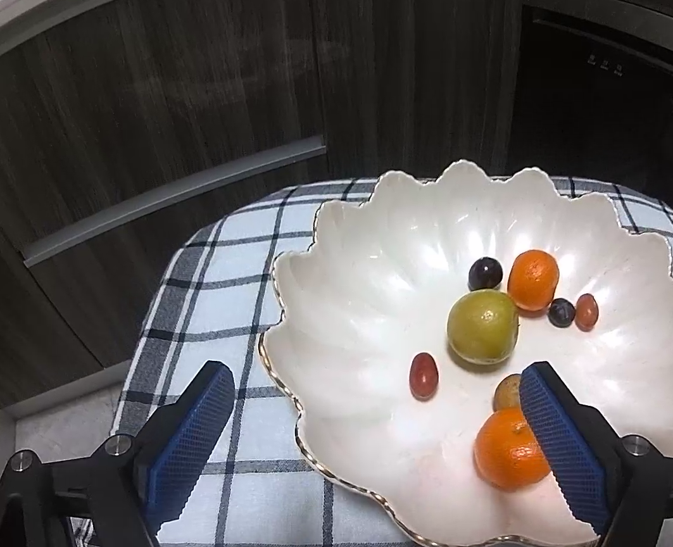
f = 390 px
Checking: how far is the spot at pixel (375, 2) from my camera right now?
It's about 508 millimeters away.
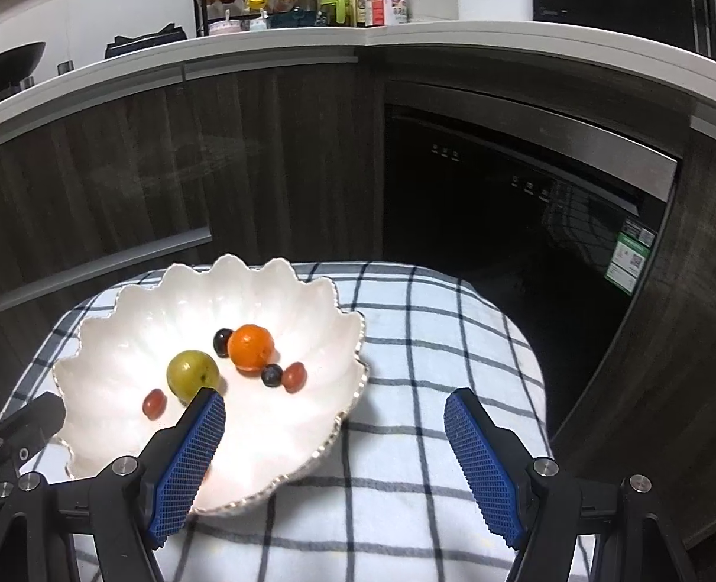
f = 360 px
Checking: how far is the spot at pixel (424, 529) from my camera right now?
It's about 216 millimeters away.
